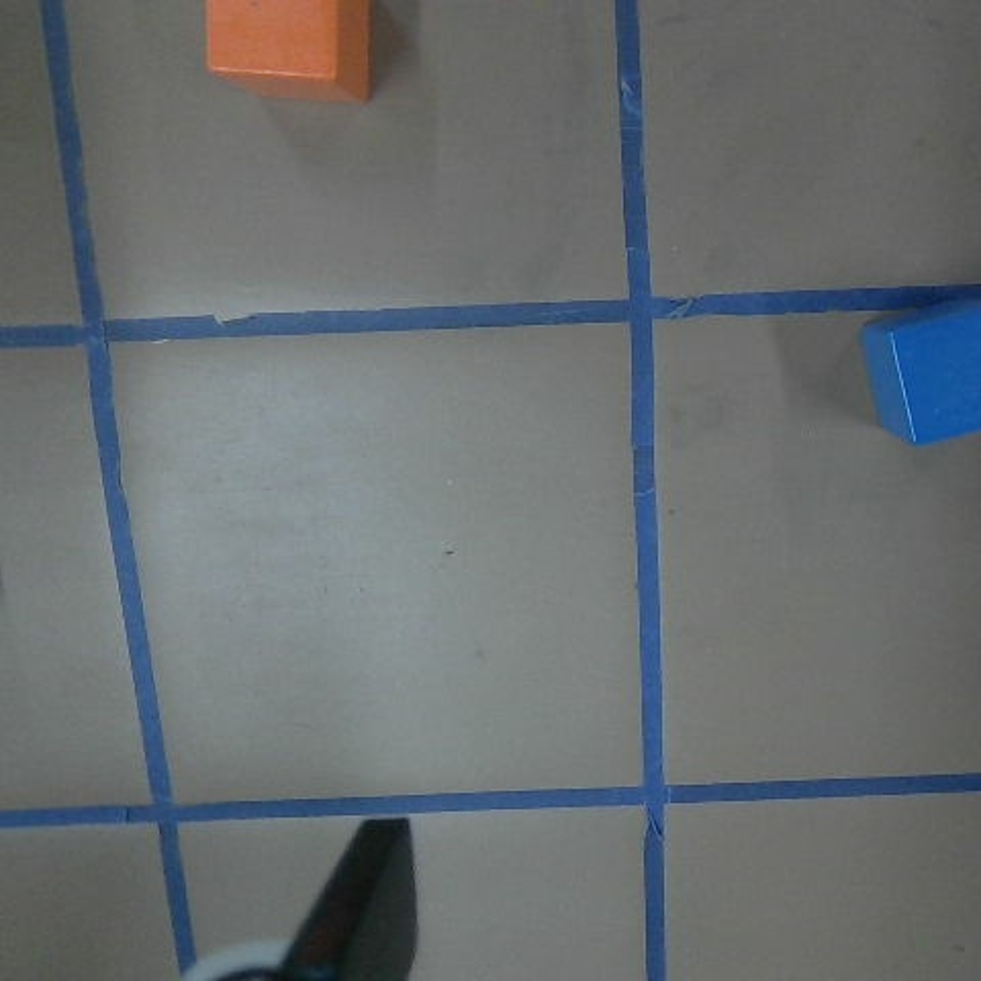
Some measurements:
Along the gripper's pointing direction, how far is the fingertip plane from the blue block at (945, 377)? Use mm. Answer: Close to 234 millimeters.
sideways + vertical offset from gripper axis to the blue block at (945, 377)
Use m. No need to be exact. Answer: It's 0.12 meters right and 0.08 meters up.
